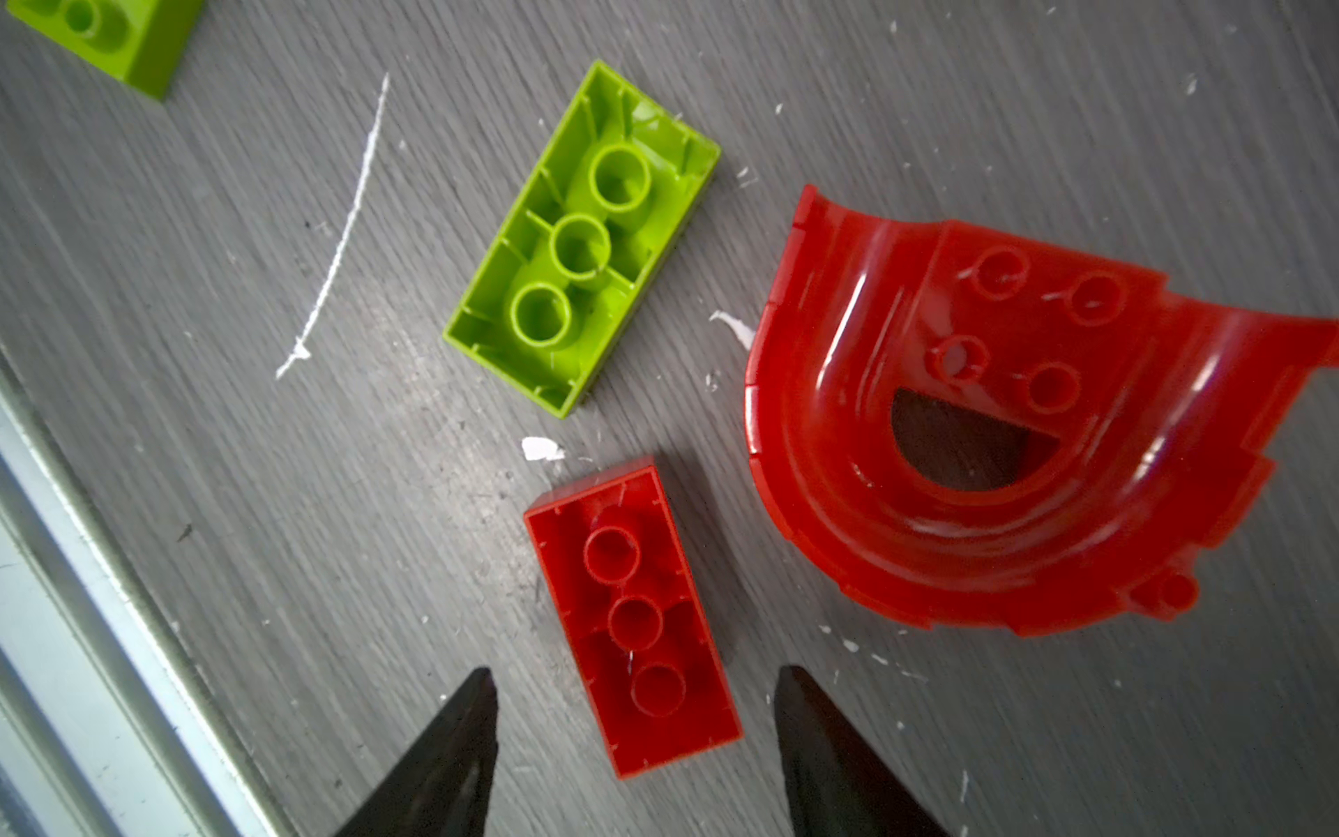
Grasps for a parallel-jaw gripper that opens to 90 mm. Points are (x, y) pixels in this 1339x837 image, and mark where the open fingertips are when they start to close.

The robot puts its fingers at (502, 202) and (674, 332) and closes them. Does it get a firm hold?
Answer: Yes

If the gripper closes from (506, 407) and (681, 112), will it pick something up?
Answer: Yes

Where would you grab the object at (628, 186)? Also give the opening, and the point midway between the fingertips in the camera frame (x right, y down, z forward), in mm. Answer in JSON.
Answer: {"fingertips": [[497, 199], [683, 327]], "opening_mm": 54, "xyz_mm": [-14, -36, 116]}

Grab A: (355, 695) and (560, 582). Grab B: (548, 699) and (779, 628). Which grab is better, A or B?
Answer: B

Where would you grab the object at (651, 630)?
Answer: [[542, 628], [737, 558]]

